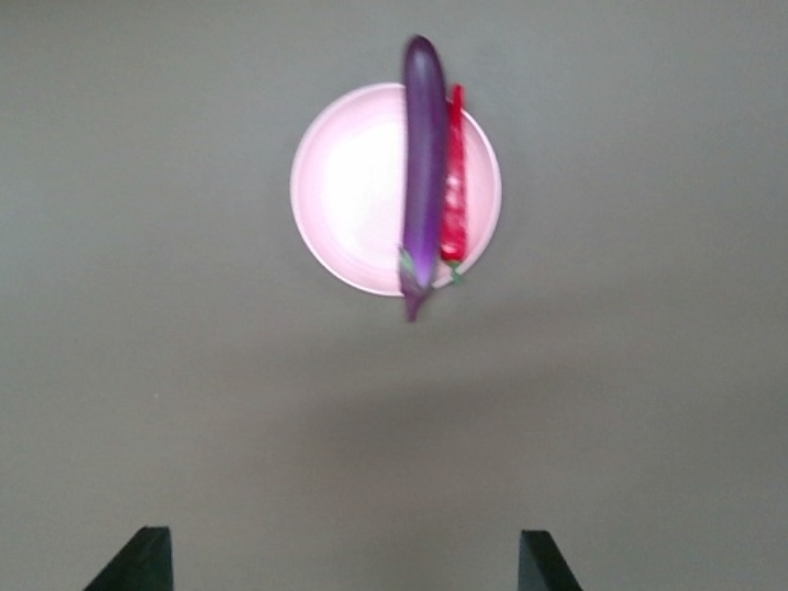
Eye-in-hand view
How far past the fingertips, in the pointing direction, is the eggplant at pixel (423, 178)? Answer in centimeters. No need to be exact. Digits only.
38
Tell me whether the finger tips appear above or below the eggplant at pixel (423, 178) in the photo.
below
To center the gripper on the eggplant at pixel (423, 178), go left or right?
right
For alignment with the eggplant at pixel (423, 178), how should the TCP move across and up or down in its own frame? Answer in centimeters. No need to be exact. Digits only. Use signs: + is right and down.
4, -16
